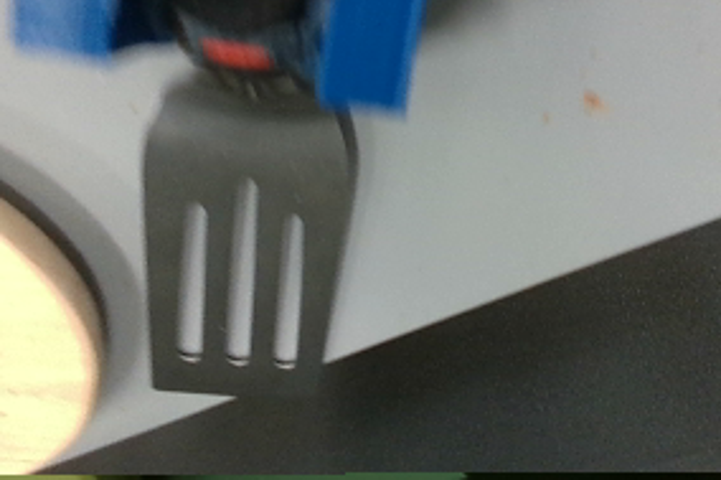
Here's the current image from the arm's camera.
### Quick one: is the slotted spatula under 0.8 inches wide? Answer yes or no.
no

